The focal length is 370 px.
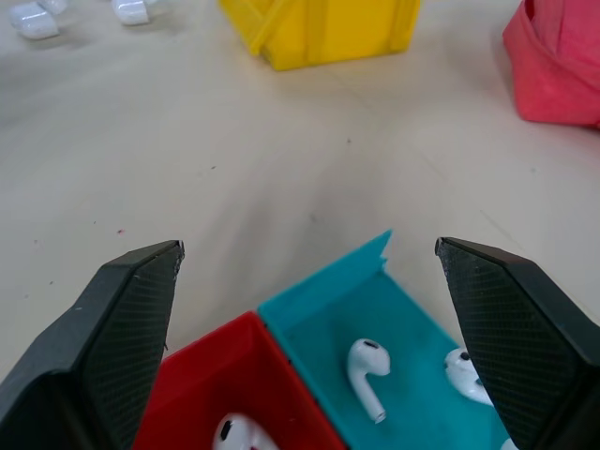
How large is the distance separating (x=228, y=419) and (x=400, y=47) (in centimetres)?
34.1

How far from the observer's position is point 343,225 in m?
0.205

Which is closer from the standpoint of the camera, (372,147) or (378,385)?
(378,385)

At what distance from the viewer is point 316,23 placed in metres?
0.299

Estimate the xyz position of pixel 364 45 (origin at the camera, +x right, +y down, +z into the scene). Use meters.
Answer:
(0.064, -0.164, 0.331)

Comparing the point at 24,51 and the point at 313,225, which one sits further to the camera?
the point at 24,51

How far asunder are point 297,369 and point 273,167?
0.138 m

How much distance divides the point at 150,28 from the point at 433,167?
323 mm

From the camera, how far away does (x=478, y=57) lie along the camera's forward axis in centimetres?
34.1

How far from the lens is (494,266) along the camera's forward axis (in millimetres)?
77

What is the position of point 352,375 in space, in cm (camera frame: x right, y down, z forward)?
(2.3, 6.0, 14.6)

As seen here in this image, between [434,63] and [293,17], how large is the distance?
13.7 cm

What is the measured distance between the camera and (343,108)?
0.283m

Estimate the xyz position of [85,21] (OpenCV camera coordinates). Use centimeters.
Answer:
(-22.2, -21.9, 38.8)

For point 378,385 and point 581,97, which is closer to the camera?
point 378,385

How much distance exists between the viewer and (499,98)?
0.293 m

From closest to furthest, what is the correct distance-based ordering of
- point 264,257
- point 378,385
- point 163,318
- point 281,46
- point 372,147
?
point 163,318
point 378,385
point 264,257
point 372,147
point 281,46

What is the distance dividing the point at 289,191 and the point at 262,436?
0.436 feet

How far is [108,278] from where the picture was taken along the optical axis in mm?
72

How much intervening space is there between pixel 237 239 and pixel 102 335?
0.457 feet

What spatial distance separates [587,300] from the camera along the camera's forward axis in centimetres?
17.4

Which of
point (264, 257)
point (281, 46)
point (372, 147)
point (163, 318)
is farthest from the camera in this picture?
point (281, 46)

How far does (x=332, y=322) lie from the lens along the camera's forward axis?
0.168 metres
